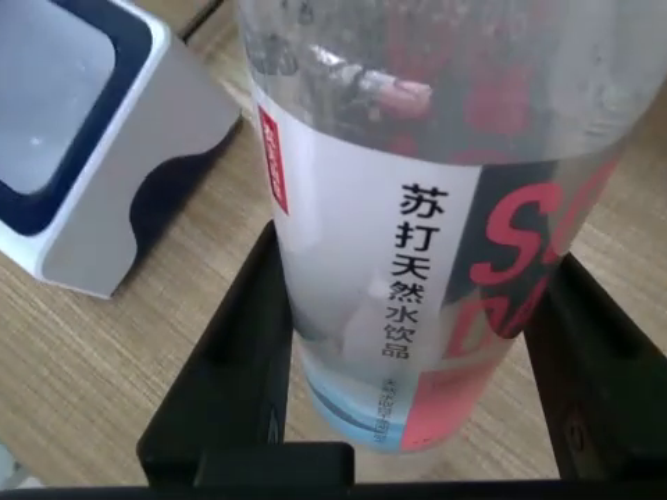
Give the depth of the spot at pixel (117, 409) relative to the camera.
214 mm

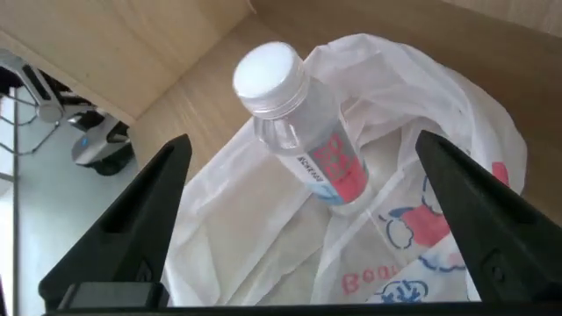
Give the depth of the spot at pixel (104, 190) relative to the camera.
1610 mm

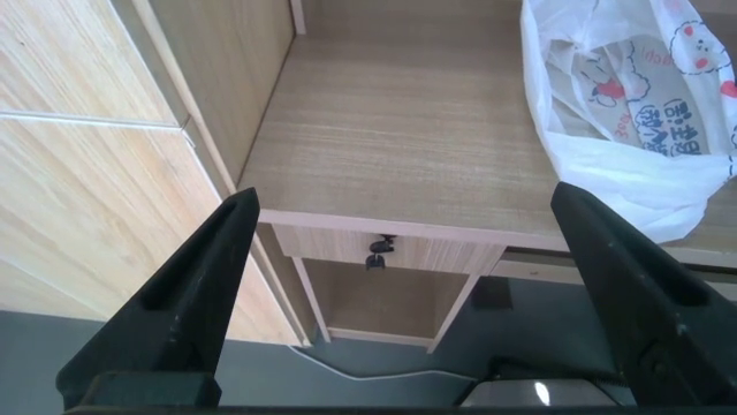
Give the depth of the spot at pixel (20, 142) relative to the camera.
366 mm

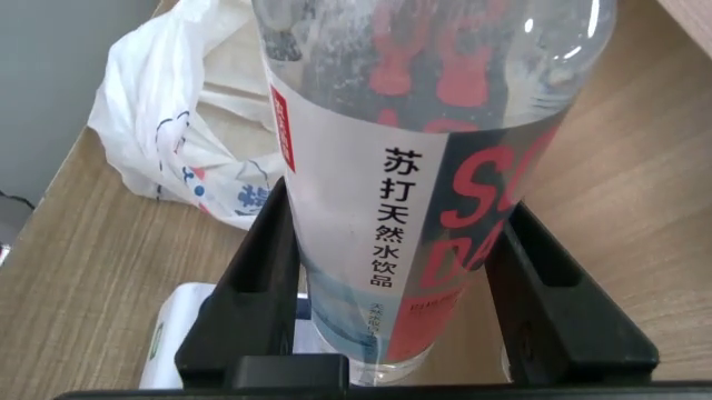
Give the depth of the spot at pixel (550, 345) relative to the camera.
70 mm

